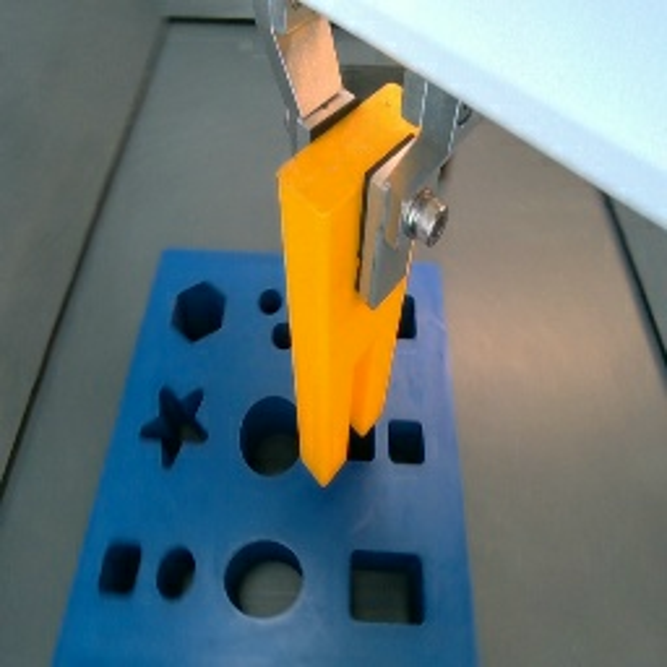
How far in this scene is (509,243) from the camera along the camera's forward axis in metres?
0.406

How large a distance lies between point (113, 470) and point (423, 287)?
0.239 m

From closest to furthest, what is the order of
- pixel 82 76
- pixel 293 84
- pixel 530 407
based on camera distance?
pixel 293 84 < pixel 530 407 < pixel 82 76

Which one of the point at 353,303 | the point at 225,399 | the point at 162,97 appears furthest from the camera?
the point at 162,97

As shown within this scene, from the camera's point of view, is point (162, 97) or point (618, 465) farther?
point (162, 97)

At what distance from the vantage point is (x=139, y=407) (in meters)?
0.276

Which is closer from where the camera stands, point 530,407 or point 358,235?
point 358,235

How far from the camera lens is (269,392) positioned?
281 millimetres

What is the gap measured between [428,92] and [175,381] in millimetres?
236

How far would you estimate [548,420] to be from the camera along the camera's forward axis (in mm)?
327

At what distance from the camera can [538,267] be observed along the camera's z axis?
1.289 feet

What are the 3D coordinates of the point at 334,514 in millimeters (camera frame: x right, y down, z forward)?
(6, 81, 248)

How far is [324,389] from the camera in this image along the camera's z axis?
16.9cm

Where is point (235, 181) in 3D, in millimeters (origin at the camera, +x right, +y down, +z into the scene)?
(-97, -126, 442)

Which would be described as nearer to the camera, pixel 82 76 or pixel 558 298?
pixel 558 298

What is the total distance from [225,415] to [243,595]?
0.301ft

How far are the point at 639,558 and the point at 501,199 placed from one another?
272 millimetres

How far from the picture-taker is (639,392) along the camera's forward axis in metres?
0.338

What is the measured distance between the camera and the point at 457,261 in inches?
15.57

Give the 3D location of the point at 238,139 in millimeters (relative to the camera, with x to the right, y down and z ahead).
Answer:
(-101, -171, 470)

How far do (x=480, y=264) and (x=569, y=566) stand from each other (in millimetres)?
207

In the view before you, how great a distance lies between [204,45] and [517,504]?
55.6 cm

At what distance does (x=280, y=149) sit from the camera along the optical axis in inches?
18.23
